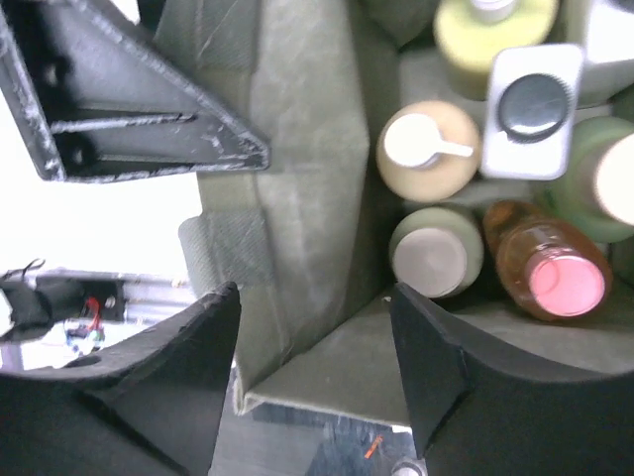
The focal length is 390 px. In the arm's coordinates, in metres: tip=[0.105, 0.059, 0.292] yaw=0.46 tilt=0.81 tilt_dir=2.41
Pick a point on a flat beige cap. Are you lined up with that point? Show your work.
Flat beige cap: pixel (436, 253)
Going straight down, the gripper lands at: (388, 238)
Error right in the image: about 0.035 m
Error up in the image: about -0.005 m
Image right, in the arm's axes = (cos(yaw), sin(yaw)) = (cos(0.46), sin(0.46)) = (0.896, 0.444)
Image up, in the arm's axes = (-sin(yaw), cos(yaw)) = (-0.444, 0.896)
Move = error right * image right + error up * image up = 0.035 * (0.896, 0.444) + (-0.005) * (-0.444, 0.896) = (0.034, 0.011) m
Goal = tip + move = (0.105, 0.059) + (0.034, 0.011) = (0.139, 0.070) m
Length of the move = sqrt(0.034^2 + 0.011^2) = 0.036 m
Lined up (within 0.02 m)? 0.036 >= 0.02, so no
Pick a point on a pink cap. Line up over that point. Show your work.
Pink cap: pixel (550, 268)
Going straight down, the gripper lands at: (388, 238)
Error right in the image: about 0.094 m
Error up in the image: about -0.002 m
Image right, in the arm's axes = (cos(yaw), sin(yaw)) = (cos(0.46), sin(0.46)) = (0.896, 0.444)
Image up, in the arm's axes = (-sin(yaw), cos(yaw)) = (-0.444, 0.896)
Move = error right * image right + error up * image up = 0.094 * (0.896, 0.444) + (-0.002) * (-0.444, 0.896) = (0.085, 0.040) m
Goal = tip + move = (0.105, 0.059) + (0.085, 0.040) = (0.190, 0.099) m
Length of the move = sqrt(0.085^2 + 0.040^2) = 0.094 m
Already lined up (within 0.02 m)? 0.094 >= 0.02, so no
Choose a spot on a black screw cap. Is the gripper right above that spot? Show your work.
Black screw cap: pixel (533, 109)
Going straight down, the gripper lands at: (388, 238)
Error right in the image: about 0.083 m
Error up in the image: about 0.078 m
Image right, in the arm's axes = (cos(yaw), sin(yaw)) = (cos(0.46), sin(0.46)) = (0.896, 0.444)
Image up, in the arm's axes = (-sin(yaw), cos(yaw)) = (-0.444, 0.896)
Move = error right * image right + error up * image up = 0.083 * (0.896, 0.444) + 0.078 * (-0.444, 0.896) = (0.040, 0.107) m
Goal = tip + move = (0.105, 0.059) + (0.040, 0.107) = (0.145, 0.166) m
Length of the move = sqrt(0.040^2 + 0.107^2) = 0.114 m
Lined up (within 0.02 m)? 0.114 >= 0.02, so no
